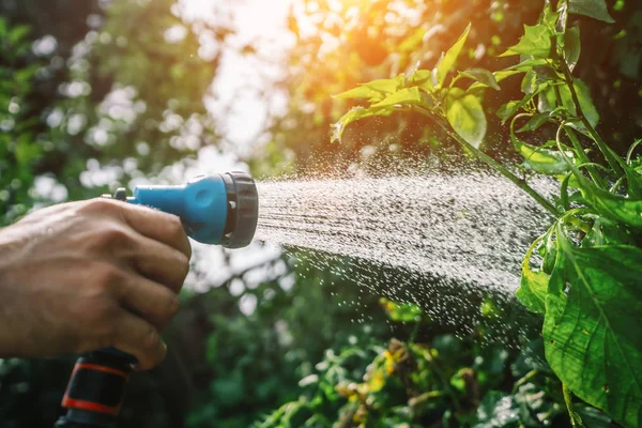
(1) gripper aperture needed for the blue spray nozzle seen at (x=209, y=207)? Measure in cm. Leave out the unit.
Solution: 5.7
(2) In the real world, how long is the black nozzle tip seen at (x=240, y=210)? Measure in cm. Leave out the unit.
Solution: 6.2
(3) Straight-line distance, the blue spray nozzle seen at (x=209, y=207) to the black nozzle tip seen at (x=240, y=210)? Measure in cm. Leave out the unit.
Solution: 2.6
